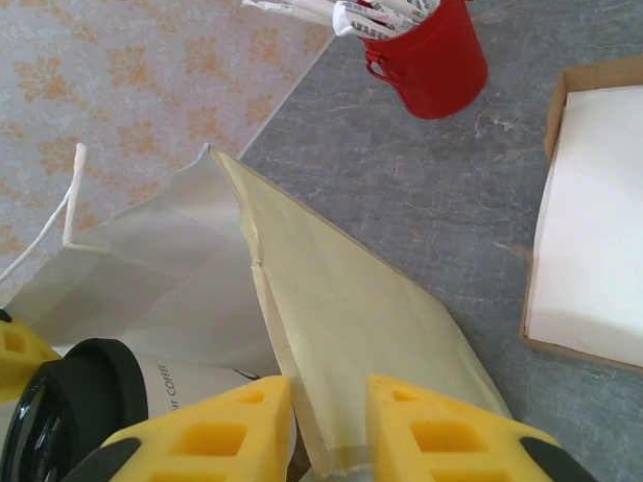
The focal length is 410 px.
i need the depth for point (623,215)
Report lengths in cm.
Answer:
approx. 27.0 cm
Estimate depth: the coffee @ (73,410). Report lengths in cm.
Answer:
approx. 14.8 cm
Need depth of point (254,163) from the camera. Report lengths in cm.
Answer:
approx. 55.6 cm
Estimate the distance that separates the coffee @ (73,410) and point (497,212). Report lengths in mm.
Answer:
approx. 327 mm
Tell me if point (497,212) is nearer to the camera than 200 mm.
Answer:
no
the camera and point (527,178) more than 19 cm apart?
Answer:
yes
